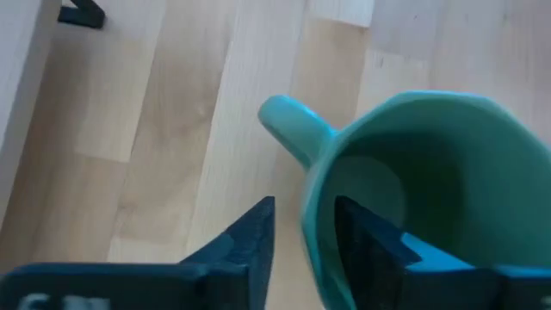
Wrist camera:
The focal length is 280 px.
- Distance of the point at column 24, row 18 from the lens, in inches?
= 5.5
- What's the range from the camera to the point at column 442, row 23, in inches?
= 7.7
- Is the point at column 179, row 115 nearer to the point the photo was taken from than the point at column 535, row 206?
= No
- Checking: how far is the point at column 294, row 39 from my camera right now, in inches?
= 7.5
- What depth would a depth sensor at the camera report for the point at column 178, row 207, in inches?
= 7.0
